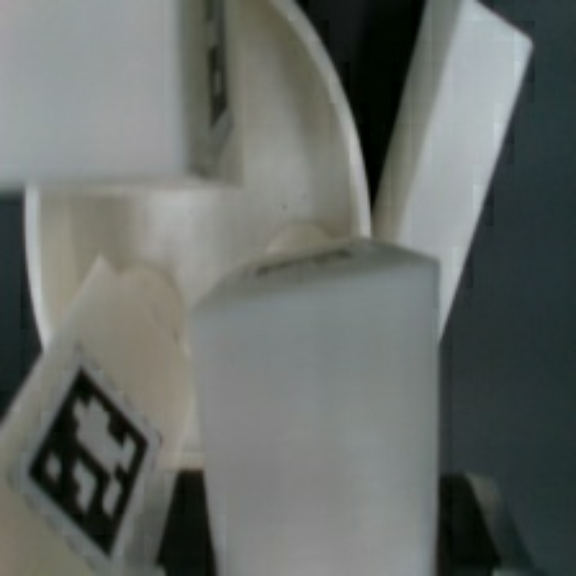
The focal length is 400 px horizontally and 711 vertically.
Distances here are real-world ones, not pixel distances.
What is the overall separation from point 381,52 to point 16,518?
0.124 m

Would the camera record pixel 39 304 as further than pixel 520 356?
No

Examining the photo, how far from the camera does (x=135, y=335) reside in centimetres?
12.0

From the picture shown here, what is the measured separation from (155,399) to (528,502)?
0.158m

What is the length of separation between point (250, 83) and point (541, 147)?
0.337 feet

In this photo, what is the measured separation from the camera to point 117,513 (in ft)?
0.321

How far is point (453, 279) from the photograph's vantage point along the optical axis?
121 mm

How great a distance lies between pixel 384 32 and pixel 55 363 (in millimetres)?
112

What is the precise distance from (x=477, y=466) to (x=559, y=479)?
0.121 ft

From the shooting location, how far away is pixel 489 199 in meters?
0.148

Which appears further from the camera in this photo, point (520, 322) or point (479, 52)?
point (520, 322)

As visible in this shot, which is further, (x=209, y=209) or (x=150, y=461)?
(x=209, y=209)

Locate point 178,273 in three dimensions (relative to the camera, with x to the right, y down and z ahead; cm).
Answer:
(-4.0, -0.2, 14.5)

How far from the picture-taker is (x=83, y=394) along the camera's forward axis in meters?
0.103

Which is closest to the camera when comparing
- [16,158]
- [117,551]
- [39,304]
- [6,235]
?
[16,158]

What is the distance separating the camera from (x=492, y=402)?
0.166 meters

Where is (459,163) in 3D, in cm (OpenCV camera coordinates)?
(4.6, -1.9, 11.3)

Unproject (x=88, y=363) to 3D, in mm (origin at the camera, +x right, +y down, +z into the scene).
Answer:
(-53, 12, 106)

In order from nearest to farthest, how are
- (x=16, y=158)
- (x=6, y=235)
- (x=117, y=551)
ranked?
(x=16, y=158)
(x=117, y=551)
(x=6, y=235)

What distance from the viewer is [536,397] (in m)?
0.166

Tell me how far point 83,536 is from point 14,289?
8.9 centimetres

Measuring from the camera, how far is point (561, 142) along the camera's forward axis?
144 millimetres

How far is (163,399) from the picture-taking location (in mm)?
118
